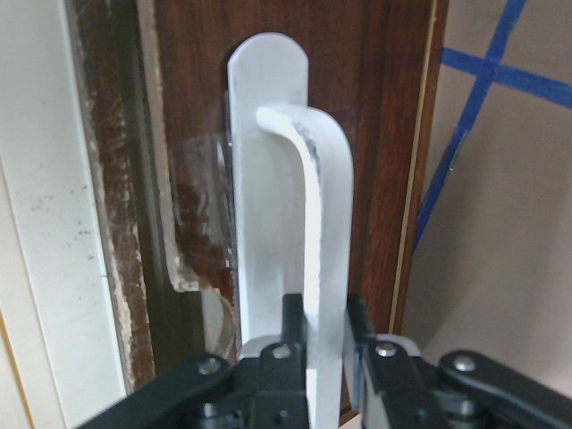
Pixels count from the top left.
please estimate depth for the white bar at pixel (322,224)
1) 28.0 centimeters 2) 17.7 centimeters 3) 44.4 centimeters 4) 11.2 centimeters
Answer: 4)
Looking at this photo, what's the depth of the spot at pixel (293,179)?
1) 6.3 centimeters 2) 13.4 centimeters 3) 9.2 centimeters
Answer: 2)
farther from camera: the spot at pixel (468,221) or the spot at pixel (268,315)?
1) the spot at pixel (468,221) 2) the spot at pixel (268,315)
Answer: 1)
As seen in the photo, which lies farther from the camera: the spot at pixel (287,168) or the spot at pixel (387,372)?
1) the spot at pixel (387,372) 2) the spot at pixel (287,168)
Answer: 2)
How far does the spot at pixel (39,234) lie from the point of view of this shot?
1) 4.4 centimeters 2) 10.2 centimeters 3) 15.4 centimeters 4) 6.7 centimeters
Answer: 3)
Work out how far the spot at pixel (542,414) is from the camera's viewpoint.
1) 11.9 centimeters 2) 8.5 centimeters
Answer: 2)
